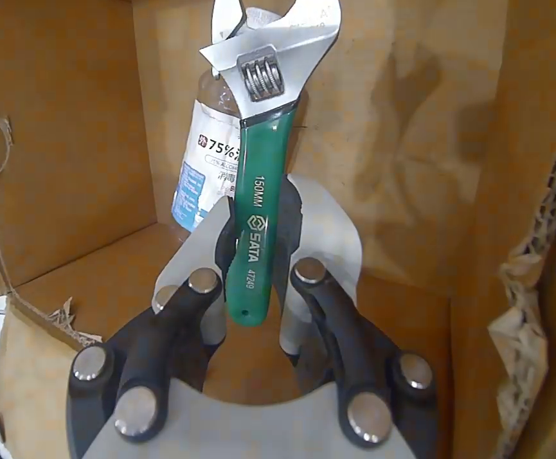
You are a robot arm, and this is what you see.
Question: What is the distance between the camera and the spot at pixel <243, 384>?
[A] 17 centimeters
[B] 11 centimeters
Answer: A

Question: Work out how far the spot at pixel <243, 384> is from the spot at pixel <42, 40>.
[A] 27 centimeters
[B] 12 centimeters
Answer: A

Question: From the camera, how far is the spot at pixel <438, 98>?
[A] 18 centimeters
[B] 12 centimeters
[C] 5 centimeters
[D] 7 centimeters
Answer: A

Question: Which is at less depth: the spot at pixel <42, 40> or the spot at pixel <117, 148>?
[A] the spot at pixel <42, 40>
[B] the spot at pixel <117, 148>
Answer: A

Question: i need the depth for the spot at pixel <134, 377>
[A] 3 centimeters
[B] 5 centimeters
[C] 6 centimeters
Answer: C

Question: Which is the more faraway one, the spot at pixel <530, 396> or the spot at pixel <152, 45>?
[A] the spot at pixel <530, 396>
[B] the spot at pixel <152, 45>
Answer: B

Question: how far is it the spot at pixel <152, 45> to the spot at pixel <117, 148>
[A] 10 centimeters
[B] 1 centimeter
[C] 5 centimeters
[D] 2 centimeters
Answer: A

